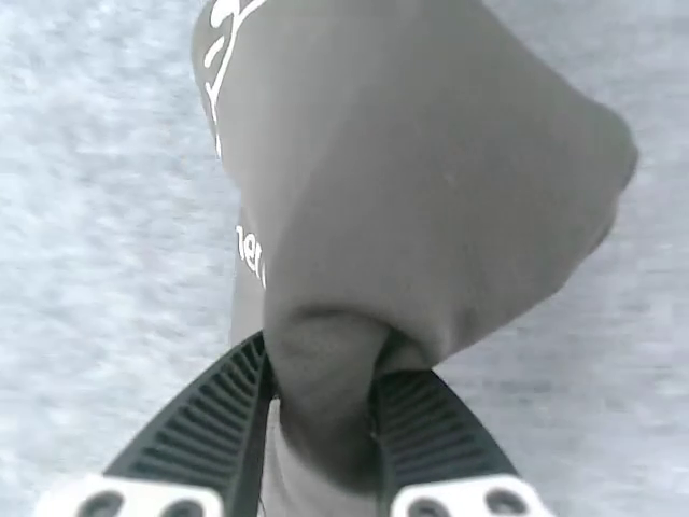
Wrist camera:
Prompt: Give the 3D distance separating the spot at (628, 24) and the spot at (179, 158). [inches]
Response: Roughly 8.0 inches

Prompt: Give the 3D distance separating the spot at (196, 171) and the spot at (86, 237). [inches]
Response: Roughly 2.6 inches

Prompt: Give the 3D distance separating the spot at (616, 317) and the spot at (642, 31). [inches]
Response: Roughly 4.9 inches

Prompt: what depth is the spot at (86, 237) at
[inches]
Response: Roughly 9.4 inches

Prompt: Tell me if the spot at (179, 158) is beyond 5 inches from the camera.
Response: Yes

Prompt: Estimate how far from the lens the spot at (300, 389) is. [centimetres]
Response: Roughly 11.0 centimetres

